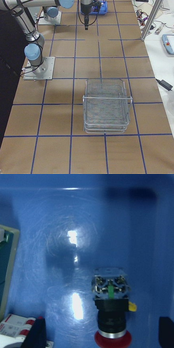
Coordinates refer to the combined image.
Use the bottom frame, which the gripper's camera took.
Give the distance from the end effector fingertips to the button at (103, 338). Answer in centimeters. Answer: 1.7 cm from the fingertips.
